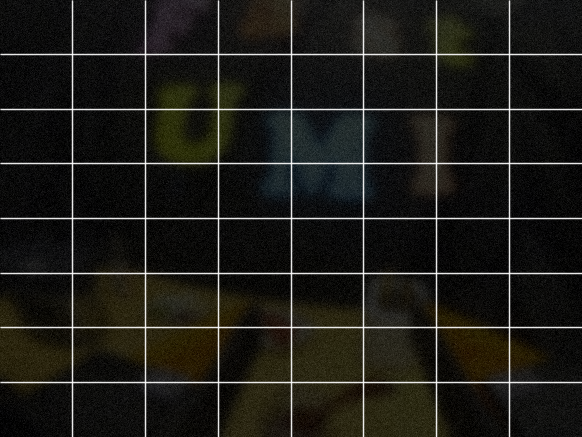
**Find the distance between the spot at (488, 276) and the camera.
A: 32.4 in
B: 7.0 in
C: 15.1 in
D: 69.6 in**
A: 32.4 in

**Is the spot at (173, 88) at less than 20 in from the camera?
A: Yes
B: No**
B: No

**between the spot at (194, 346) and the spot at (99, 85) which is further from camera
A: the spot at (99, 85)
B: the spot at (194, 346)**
A: the spot at (99, 85)

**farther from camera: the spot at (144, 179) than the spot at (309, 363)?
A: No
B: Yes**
B: Yes

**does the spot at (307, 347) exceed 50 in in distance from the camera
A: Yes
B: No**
B: No

